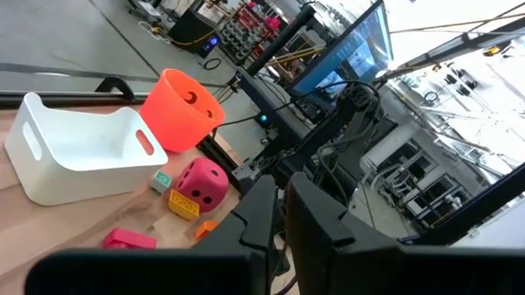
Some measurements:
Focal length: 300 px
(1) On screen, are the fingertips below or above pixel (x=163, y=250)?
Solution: In the image, the fingertips are above pixel (x=163, y=250).
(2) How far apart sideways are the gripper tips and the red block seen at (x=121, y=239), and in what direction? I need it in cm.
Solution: Close to 18.5 cm left.
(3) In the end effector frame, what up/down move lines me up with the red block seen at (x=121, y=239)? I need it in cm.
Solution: Estimate: 20.8 cm down.
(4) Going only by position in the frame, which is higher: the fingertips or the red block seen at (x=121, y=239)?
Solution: In the frame, the fingertips appear higher than the red block seen at (x=121, y=239).
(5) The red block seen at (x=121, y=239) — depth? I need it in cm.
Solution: 38.9 cm or so.
